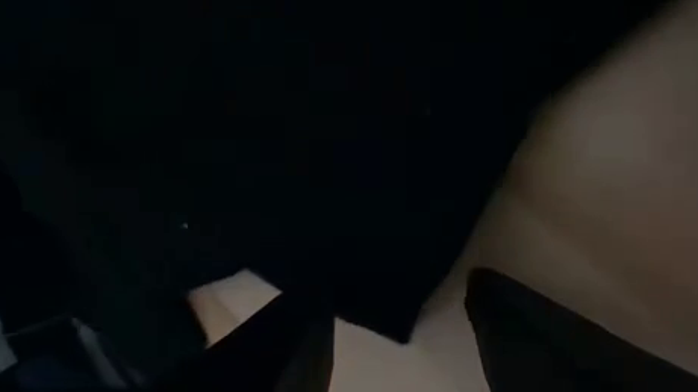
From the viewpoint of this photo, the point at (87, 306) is 22 cm away.
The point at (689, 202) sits 8 cm from the camera.
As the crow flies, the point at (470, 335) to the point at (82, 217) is 16 cm.
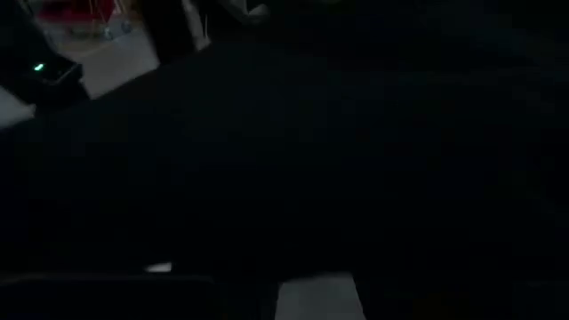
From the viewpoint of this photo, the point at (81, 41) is 338 cm away.
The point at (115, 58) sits 320 cm from the camera.
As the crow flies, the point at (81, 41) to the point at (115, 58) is 61 cm.
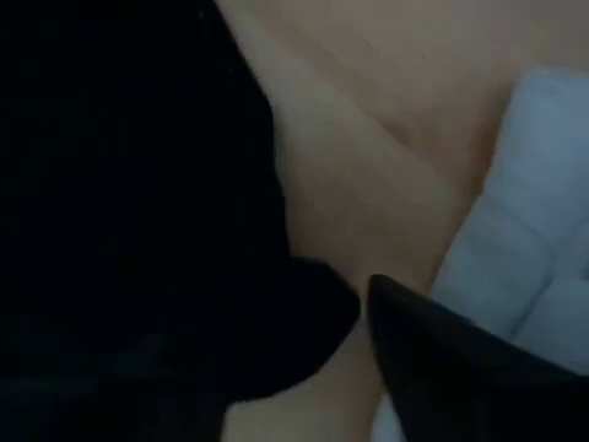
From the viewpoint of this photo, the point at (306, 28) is 11 cm away.
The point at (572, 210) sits 9 cm from the camera.
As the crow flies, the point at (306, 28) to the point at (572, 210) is 8 cm.
